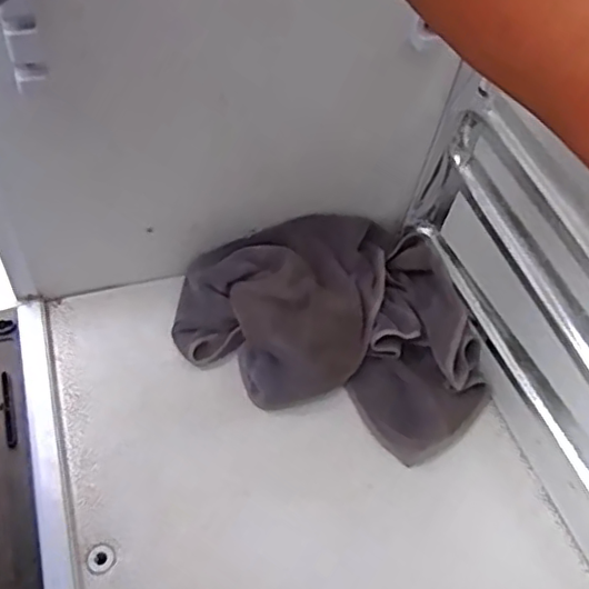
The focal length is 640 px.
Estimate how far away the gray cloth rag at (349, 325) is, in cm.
60.0
